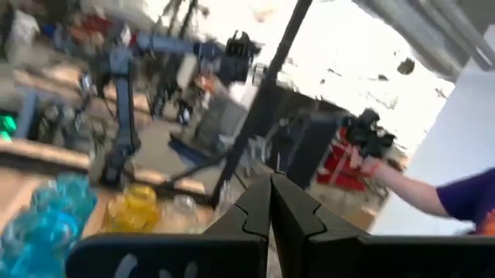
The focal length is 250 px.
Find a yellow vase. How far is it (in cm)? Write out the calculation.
Position in the image: (133, 211)
Edges: (107, 208), (158, 208)
Span in the image = 158 - 107 = 51 px
Actual span ≈ 6.5 cm
Depth = focal length * actual span / span in the image = 250 * 6.5 / 51 = 31.9 cm
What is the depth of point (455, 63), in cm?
330.6
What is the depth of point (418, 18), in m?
3.139
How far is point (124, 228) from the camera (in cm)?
31.6
